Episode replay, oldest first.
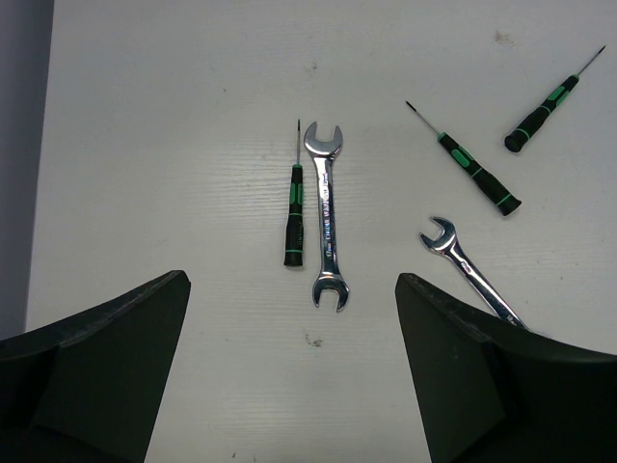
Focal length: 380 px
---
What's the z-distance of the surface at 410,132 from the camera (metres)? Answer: about 0.366 metres
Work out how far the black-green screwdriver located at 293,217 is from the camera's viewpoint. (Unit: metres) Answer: about 0.348 metres
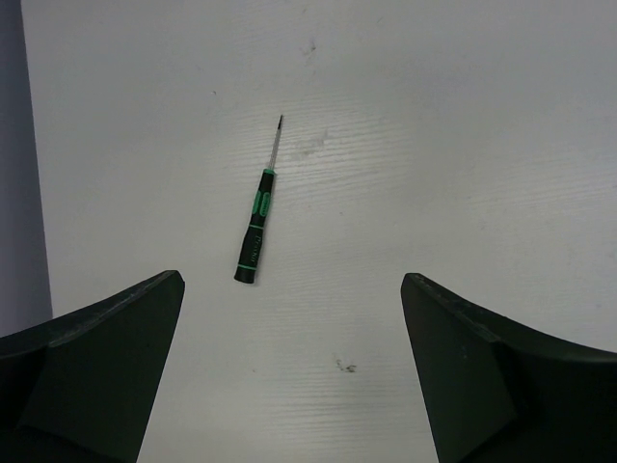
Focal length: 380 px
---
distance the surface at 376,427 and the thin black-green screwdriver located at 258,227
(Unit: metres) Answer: about 0.191 metres
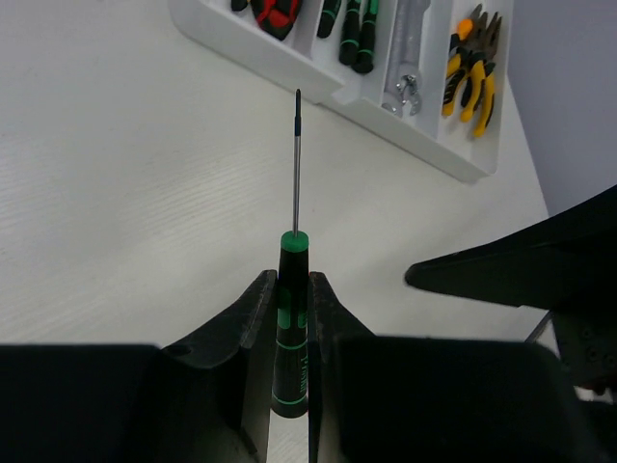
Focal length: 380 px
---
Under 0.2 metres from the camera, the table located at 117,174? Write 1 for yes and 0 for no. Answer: 0
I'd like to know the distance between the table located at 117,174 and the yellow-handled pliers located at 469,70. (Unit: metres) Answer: about 0.386 metres
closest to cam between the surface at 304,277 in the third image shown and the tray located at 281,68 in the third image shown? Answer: the surface at 304,277 in the third image shown
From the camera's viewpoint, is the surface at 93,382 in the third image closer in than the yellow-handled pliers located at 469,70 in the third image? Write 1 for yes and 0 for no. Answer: 1
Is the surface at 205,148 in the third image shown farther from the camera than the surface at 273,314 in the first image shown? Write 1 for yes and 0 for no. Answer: 0
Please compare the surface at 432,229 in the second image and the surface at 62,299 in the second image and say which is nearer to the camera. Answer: the surface at 432,229 in the second image
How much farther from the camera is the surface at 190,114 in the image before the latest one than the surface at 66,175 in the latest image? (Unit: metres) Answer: 0.113 metres
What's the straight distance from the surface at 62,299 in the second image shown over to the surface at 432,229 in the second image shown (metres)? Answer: about 0.348 metres
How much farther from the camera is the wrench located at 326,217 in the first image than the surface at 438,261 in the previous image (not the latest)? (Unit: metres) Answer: 0.055 metres
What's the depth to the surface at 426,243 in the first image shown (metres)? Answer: about 0.348 metres
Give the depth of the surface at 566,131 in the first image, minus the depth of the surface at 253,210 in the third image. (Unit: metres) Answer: 0.065 metres
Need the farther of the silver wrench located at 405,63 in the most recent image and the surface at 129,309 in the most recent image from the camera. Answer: the silver wrench located at 405,63 in the most recent image
